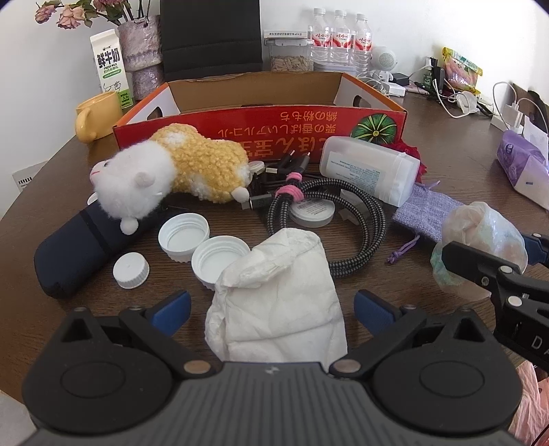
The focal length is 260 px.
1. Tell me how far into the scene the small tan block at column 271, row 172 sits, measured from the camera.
I can't tell, because I don't see any small tan block.
